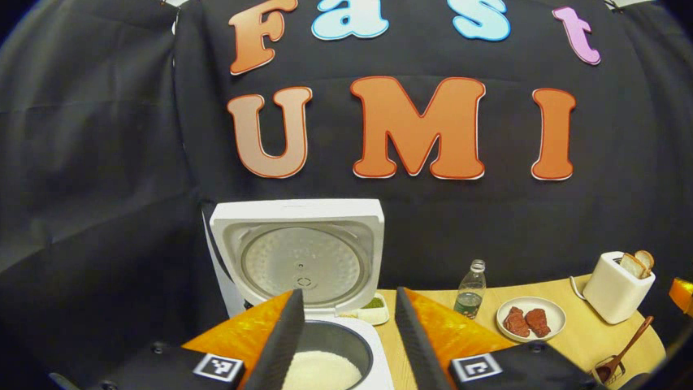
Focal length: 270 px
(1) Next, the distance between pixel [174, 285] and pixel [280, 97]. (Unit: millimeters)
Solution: approx. 856 millimeters
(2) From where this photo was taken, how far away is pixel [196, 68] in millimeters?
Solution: approx. 806 millimeters
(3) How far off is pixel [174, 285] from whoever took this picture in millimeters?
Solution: approx. 765 millimeters
